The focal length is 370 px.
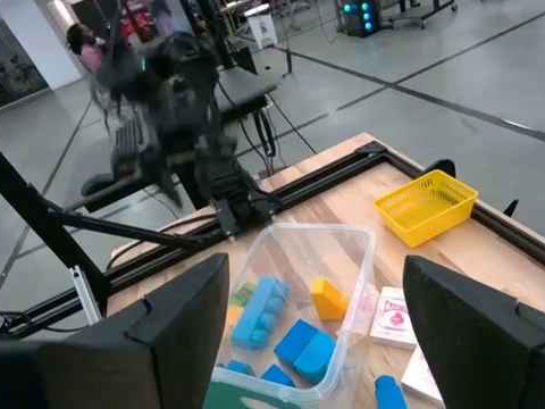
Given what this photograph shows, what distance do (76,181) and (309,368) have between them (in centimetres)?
111.8

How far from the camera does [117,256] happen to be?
95.3 centimetres

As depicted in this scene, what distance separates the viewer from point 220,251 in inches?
32.95

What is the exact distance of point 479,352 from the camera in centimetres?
7.0

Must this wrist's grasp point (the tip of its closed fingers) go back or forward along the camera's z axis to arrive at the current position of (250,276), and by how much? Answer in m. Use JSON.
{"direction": "forward", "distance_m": 0.489}

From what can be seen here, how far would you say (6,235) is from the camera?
3.468 m

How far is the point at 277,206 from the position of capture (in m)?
0.876

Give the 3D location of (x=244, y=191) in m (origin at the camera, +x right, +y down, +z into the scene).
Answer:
(-0.062, -0.029, 0.839)

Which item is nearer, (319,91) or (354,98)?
(354,98)

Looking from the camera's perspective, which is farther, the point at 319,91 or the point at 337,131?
the point at 319,91

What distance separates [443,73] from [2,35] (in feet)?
19.000

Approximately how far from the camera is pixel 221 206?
0.911 m

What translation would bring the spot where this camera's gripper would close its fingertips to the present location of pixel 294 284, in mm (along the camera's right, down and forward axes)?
(27, 128, 569)

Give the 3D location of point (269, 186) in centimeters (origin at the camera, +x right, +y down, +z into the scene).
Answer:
(-0.7, -4.6, 98.3)

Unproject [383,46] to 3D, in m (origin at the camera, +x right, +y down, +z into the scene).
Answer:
(1.326, -1.892, 4.361)

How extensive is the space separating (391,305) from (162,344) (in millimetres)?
548

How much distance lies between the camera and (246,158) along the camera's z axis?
298.9 cm

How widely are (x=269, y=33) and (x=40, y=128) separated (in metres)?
3.512

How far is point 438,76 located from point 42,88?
555.9 cm

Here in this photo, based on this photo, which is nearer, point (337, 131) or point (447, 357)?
point (447, 357)

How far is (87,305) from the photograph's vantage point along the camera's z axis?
0.758 meters

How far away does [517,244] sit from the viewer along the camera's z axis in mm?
581

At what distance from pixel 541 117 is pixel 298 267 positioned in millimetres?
2427

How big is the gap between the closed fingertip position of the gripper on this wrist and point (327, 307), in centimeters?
48.7

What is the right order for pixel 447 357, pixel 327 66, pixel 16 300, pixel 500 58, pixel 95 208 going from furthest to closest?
pixel 327 66 > pixel 500 58 > pixel 16 300 > pixel 95 208 > pixel 447 357

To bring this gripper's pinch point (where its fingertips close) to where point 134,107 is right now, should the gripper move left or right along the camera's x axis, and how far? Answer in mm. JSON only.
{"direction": "left", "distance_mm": 208}

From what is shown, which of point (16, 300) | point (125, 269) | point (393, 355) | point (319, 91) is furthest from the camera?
point (319, 91)
